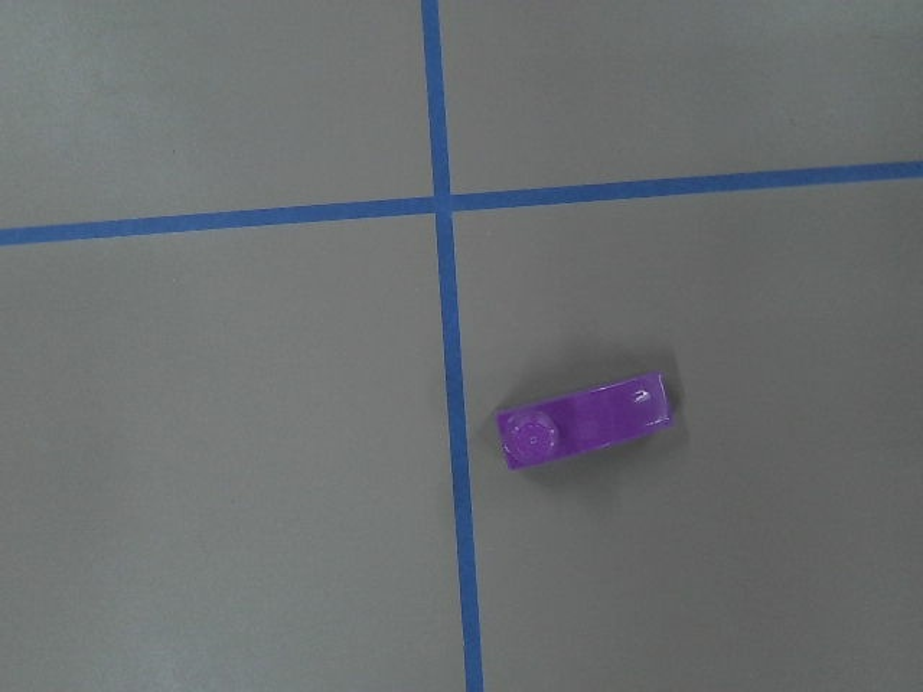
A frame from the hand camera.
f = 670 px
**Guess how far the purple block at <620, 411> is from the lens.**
34.6 cm

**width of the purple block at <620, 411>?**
2.9 cm

